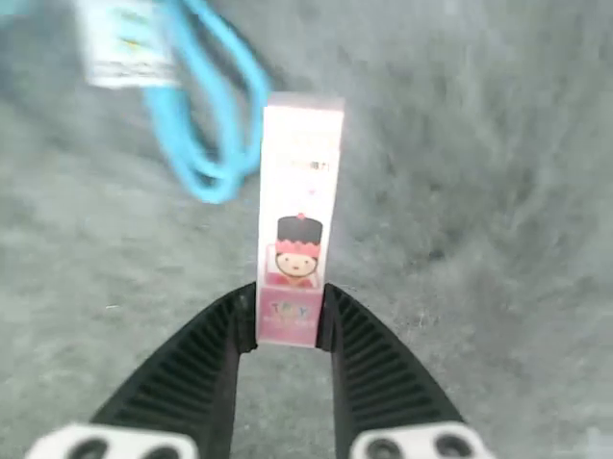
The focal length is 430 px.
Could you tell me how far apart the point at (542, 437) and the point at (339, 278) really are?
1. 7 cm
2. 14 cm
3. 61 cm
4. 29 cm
2

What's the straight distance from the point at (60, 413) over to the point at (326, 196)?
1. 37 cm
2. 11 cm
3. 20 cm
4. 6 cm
3

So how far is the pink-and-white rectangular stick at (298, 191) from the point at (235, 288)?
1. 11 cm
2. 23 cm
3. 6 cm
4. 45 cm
1

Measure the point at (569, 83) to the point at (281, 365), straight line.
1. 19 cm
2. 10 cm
1

